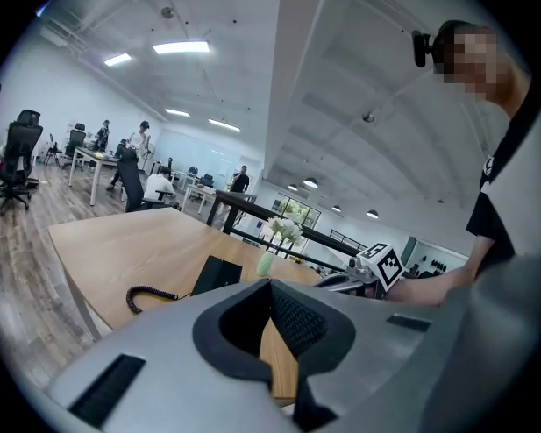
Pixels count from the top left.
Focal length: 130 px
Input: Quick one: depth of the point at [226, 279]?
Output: 0.4 m or so.
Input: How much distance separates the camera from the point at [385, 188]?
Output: The point at [385, 188] sits about 3.8 m away.
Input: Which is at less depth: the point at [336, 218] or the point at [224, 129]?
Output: Looks like the point at [224, 129].
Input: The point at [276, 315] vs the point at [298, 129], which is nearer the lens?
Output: The point at [276, 315], I think.
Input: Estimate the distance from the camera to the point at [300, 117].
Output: Around 3.1 m.
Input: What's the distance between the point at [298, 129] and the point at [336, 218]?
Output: That's roughly 4.4 m.
